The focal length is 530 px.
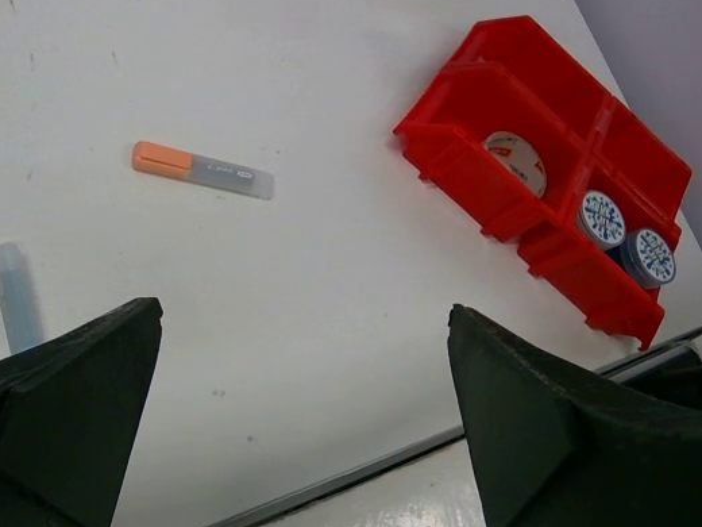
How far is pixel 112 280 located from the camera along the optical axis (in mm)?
377

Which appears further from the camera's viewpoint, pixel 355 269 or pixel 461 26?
pixel 461 26

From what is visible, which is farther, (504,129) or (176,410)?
(504,129)

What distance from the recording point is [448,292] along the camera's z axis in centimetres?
52.2

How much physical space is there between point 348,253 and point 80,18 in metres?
0.309

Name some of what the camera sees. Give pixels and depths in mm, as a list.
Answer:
- light blue pen (16, 295): 337 mm
- metal strip (296, 502): 386 mm

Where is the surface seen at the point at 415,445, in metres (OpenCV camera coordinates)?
(0.053, 0.152, 0.448)

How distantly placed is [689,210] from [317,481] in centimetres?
71.6

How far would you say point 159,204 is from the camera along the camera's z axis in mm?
414

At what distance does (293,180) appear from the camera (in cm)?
48.2

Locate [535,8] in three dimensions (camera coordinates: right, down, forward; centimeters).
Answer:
(27.3, -37.8, 79.0)

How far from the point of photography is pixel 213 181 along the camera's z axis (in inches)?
17.17

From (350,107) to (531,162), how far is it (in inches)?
8.29

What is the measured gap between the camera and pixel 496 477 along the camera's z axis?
11.0cm

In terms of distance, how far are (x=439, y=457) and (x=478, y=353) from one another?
36.1cm

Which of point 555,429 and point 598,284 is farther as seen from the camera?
point 598,284

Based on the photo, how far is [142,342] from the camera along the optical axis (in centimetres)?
13.4

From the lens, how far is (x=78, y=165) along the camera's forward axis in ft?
1.289
